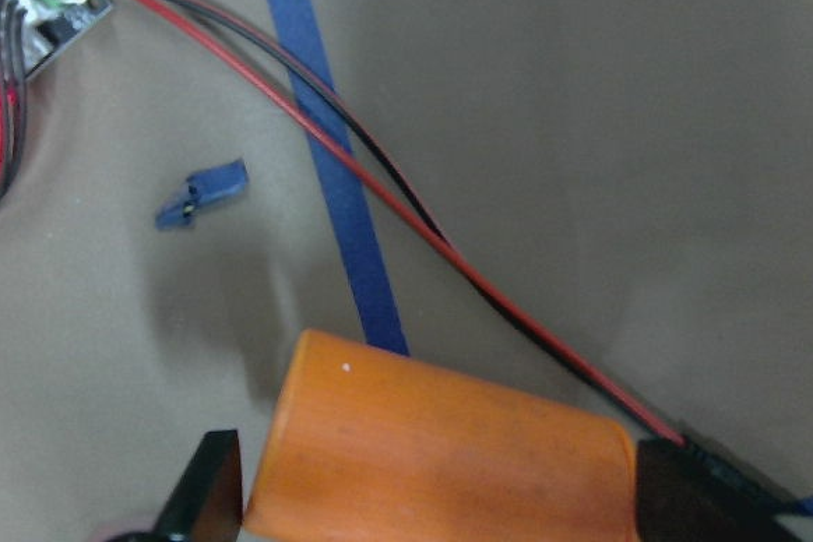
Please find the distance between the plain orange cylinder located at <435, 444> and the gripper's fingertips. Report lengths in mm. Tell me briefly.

The distance separating the plain orange cylinder located at <435, 444> from the fingertips is 29 mm.

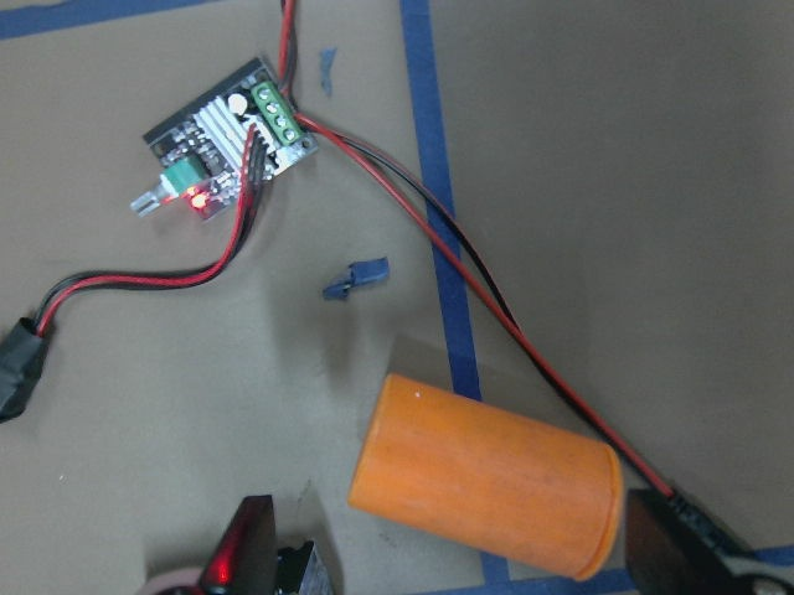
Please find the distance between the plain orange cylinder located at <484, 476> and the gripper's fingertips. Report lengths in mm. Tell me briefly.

The distance separating the plain orange cylinder located at <484, 476> from the fingertips is 23 mm.

